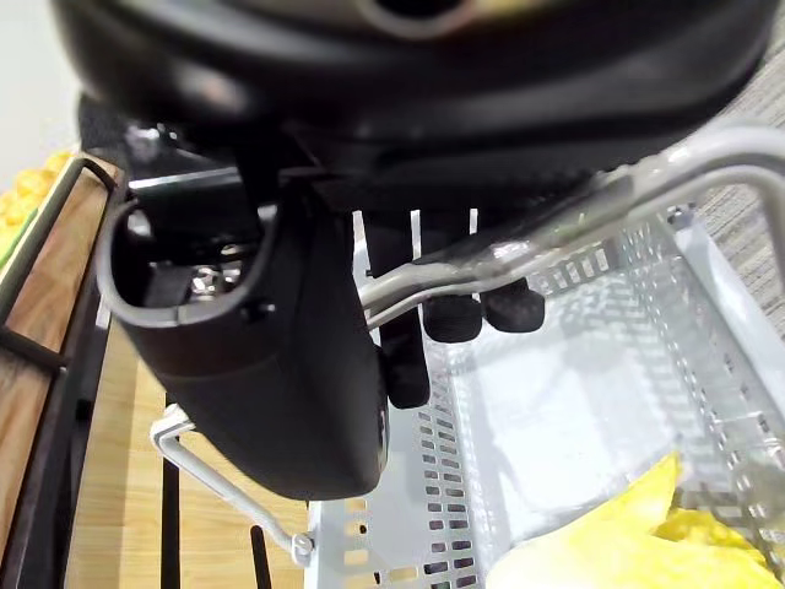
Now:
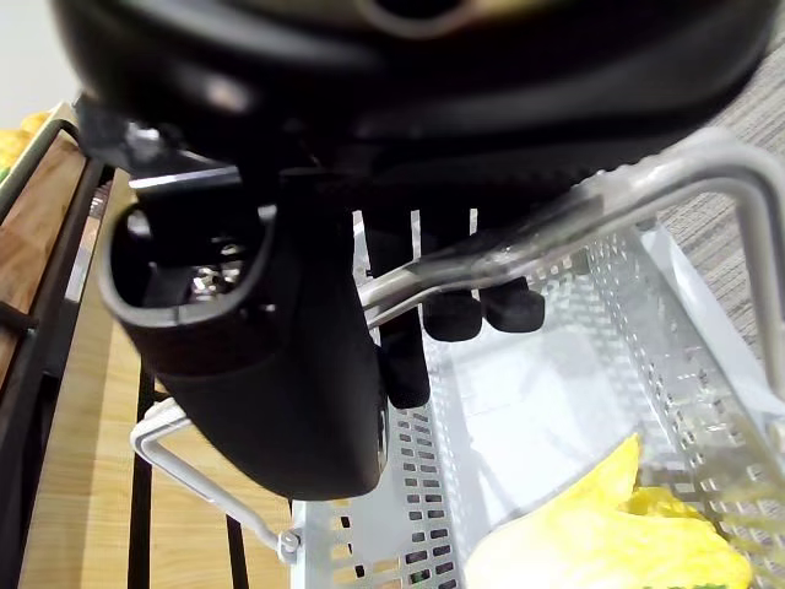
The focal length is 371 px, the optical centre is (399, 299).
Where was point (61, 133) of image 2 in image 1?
[84, 170]
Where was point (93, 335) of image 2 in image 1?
[121, 365]
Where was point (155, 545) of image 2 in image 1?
[187, 571]
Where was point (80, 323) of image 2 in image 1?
[109, 355]
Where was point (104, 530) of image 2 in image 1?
[139, 559]
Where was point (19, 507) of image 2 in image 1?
[56, 542]
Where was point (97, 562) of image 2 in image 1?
out of view
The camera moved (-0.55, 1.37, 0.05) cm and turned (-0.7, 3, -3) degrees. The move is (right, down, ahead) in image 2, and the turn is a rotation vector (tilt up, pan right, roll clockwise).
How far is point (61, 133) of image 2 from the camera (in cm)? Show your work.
In image 1: (84, 170)
Lens distortion: small
Corrected for the turn = (84, 170) rotated by (0.7, -3, 3) degrees = (55, 141)
Shift in y = 141 - 133 = 8 px, too small to triangulate
Depth ≈ 54.4 cm
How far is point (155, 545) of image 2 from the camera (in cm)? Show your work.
In image 1: (187, 571)
Lens distortion: small
Corrected for the turn = (187, 571) rotated by (0.7, -3, 3) degrees = (148, 561)
Shift in y = 561 - 545 = 16 px
Pixels from centre = 561 - 299 = 262 px
Depth = (focal length × move down - pixels from centre × move ahead) / shift = (371 × 1.37 - 262 × 0.05) / 16 = (508.27 - 13.1) / 16 = 495.17 / 16 = 30.9 cm
